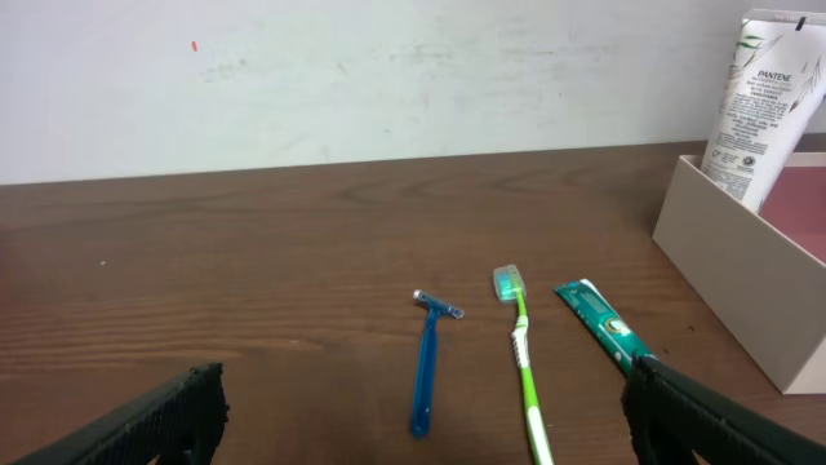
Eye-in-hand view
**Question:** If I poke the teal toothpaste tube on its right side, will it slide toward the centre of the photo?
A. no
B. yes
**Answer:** B

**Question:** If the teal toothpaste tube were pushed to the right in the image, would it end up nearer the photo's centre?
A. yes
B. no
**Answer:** B

